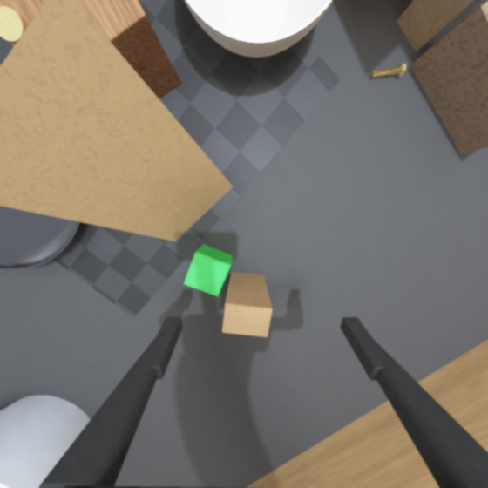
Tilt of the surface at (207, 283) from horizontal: 0 deg
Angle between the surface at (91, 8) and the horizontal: 0 deg
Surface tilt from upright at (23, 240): 90 deg
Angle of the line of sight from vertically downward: 13 deg
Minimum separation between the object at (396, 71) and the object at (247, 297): 213 millimetres
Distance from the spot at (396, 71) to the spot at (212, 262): 238 millimetres
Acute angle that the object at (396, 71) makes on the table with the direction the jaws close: 7 deg
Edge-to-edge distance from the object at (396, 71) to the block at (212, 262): 212 millimetres
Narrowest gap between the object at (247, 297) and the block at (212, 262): 6 millimetres
